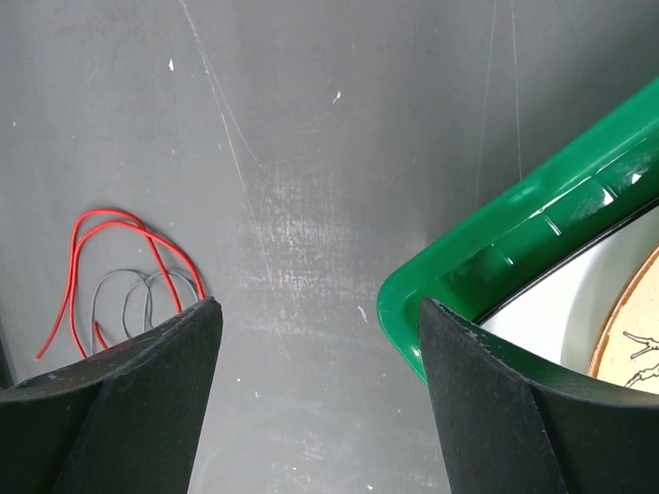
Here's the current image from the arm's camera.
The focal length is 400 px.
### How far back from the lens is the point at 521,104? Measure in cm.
17.9 cm.

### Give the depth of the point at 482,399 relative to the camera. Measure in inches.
3.5 in.

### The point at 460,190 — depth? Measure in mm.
198 mm.

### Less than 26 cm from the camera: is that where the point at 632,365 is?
Yes.

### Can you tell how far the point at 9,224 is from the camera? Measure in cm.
34.8 cm.

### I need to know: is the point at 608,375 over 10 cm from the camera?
Yes.

